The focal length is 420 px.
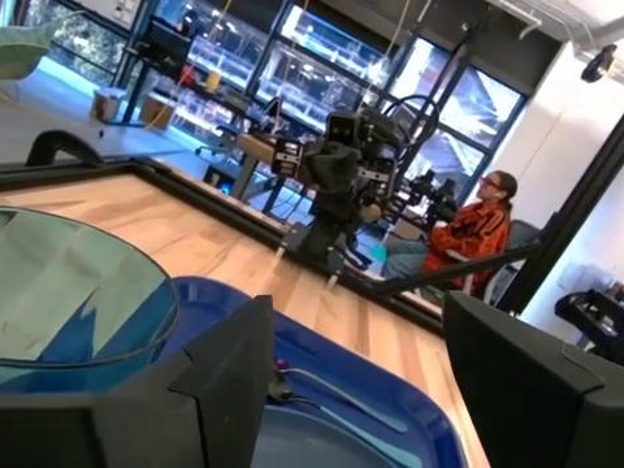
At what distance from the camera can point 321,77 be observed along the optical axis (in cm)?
470.0

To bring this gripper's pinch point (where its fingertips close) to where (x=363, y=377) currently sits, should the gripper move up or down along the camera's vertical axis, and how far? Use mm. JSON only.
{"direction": "down", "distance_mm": 150}

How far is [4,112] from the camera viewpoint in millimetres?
3318

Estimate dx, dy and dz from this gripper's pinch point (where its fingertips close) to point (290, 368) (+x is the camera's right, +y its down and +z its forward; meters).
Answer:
(-0.034, 0.122, 0.333)

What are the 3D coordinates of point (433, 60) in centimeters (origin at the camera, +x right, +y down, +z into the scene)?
(137.5, -196.0, 473.2)

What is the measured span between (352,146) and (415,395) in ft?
1.134

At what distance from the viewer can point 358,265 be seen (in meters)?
0.839

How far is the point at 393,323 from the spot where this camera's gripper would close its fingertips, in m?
0.661

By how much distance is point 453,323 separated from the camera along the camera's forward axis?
97 mm

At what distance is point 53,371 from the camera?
0.109m

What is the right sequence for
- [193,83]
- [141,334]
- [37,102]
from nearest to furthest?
[141,334], [37,102], [193,83]

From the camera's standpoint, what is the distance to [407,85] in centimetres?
480.0

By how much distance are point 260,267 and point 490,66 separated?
507.2cm

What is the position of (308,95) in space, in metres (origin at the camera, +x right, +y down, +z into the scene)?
(-0.034, -1.554, 4.742)

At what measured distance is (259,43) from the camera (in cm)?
457.8

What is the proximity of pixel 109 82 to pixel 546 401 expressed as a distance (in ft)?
17.630

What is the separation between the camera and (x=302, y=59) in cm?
465.9

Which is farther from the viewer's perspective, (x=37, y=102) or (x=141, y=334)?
(x=37, y=102)

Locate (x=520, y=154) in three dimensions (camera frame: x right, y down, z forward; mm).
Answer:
(2431, -930, 4845)

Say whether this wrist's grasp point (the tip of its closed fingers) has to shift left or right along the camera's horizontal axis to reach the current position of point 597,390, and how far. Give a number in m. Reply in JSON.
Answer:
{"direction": "right", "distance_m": 0.028}

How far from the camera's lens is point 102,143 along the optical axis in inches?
147.54

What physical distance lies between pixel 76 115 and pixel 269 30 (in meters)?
2.172

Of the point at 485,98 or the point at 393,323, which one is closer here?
the point at 393,323

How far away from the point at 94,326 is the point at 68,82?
564.1 centimetres

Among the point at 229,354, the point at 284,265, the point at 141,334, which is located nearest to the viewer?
the point at 229,354

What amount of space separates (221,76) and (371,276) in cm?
432.3
